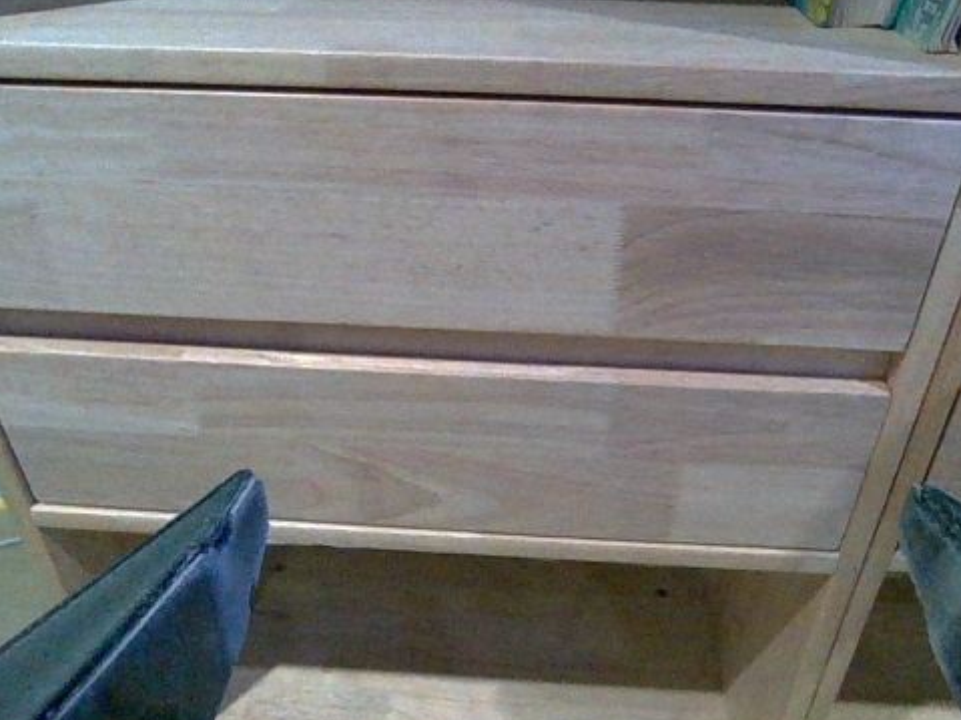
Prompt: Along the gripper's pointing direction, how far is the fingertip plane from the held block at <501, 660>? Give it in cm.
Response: I can't see the held block here.

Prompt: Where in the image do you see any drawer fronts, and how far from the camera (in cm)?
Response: <434, 209>, 41.6 cm

